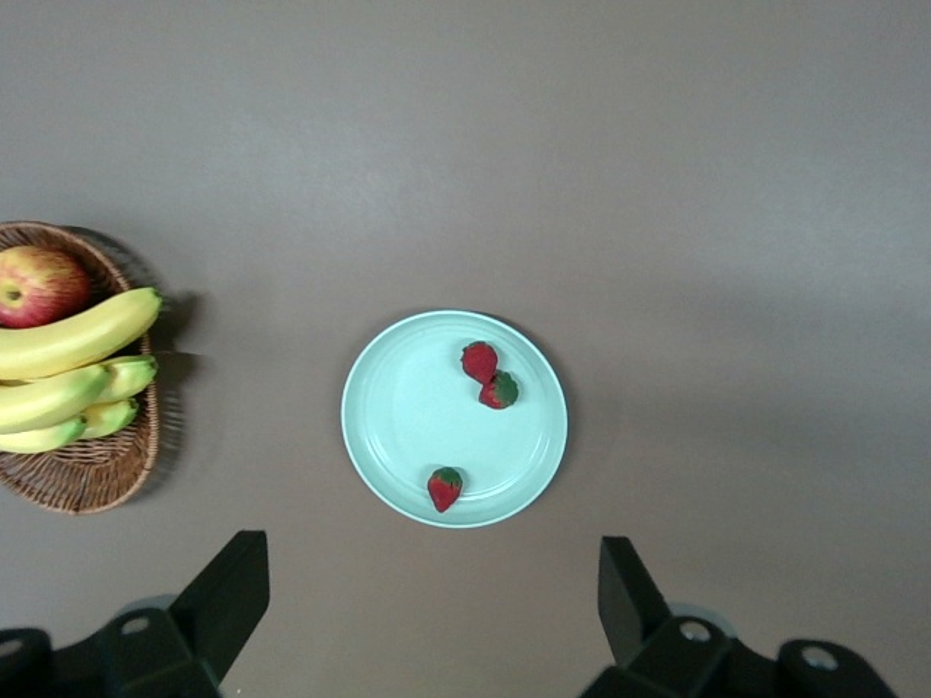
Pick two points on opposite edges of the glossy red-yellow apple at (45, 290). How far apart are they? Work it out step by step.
True size: about 6.3 cm
Endpoints: (45, 249), (45, 323)
Apparent size = 323 - 249 = 74 px
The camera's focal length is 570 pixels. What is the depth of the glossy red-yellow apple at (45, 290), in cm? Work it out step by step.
Depth = focal length * true size / apparent size = 570 * 6.3 / 74 = 48.5 cm
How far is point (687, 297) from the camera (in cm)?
47.2
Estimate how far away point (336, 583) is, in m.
0.571
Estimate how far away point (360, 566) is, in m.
0.563
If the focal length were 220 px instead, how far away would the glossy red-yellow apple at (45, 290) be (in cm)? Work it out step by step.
Depth = focal length * true size / apparent size = 220 * 6.3 / 74 = 18.7 cm
